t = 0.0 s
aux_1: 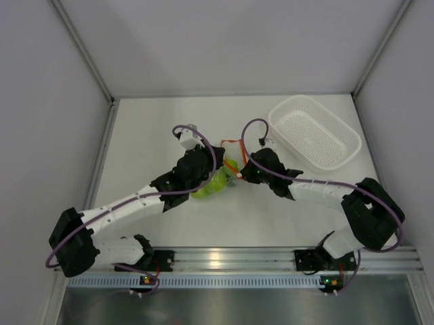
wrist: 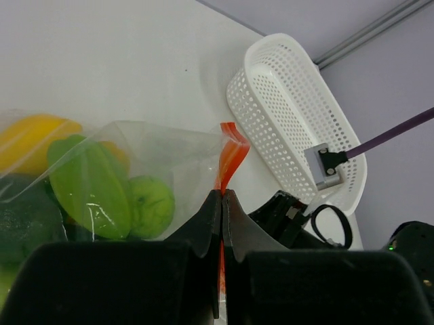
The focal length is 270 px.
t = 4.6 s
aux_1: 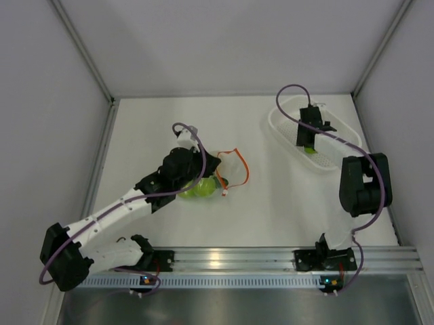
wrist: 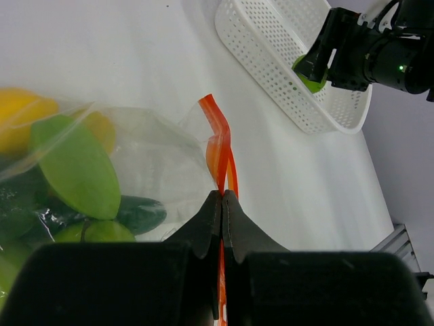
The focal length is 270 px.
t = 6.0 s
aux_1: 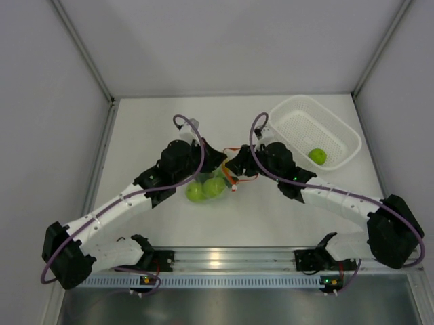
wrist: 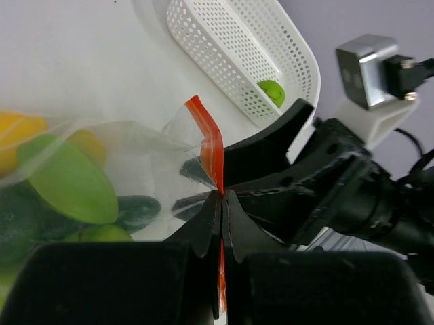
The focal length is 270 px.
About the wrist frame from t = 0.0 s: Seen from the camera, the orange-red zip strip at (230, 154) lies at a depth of 152 millimeters.
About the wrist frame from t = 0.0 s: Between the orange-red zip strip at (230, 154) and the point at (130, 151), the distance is 239 millimeters.
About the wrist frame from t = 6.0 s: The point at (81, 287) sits 31 millimeters from the camera.
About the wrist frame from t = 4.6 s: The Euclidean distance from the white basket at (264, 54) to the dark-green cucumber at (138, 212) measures 298 millimeters.
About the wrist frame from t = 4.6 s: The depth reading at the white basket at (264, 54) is 410 millimeters.
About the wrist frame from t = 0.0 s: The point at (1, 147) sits 243 millimeters from the camera.
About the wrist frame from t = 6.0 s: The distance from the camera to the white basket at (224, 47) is 401 millimeters.
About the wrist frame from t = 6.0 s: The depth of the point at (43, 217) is 242 millimeters.
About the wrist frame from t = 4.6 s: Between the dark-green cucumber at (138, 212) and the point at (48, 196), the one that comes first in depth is the point at (48, 196).
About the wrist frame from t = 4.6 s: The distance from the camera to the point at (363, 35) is 349 millimeters.
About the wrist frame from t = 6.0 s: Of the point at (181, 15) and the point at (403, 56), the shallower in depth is the point at (403, 56).
